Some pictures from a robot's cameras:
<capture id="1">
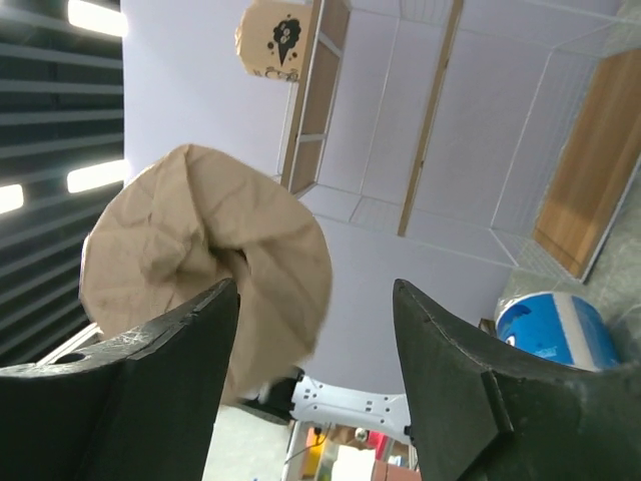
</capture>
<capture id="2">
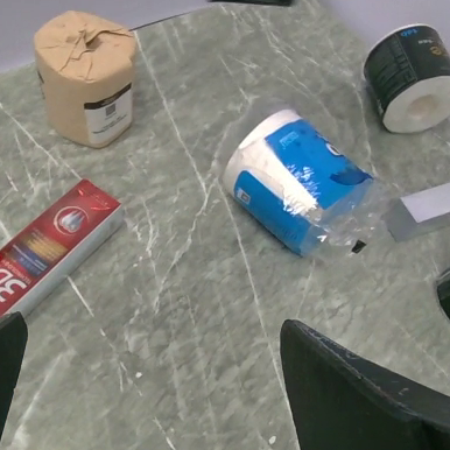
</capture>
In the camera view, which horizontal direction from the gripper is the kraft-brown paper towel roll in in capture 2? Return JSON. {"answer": "left"}
